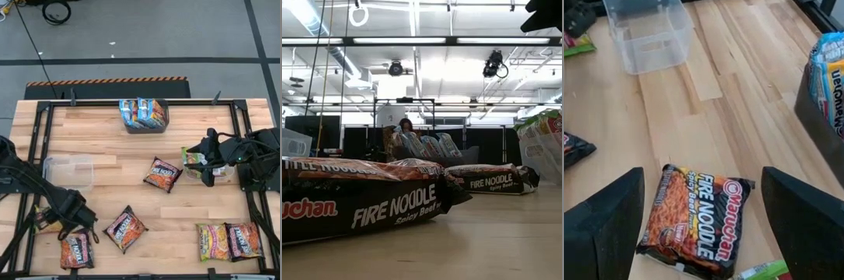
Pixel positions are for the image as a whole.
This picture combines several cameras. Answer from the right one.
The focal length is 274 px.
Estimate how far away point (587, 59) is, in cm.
54.1
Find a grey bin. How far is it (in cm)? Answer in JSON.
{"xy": [834, 149], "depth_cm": 36.7}
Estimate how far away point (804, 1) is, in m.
0.603
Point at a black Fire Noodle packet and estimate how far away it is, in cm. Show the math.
Position in the image: (695, 217)
Edges: (650, 210), (741, 233)
Span in pixels = √((741 - 650)² + (233 - 210)²) = 94 px
Actual span ≈ 10.9 cm
Distance from the camera = focal length × actual span / span in pixels = 274 × 10.9 / 94 = 31.8 cm
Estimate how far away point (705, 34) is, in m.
0.574
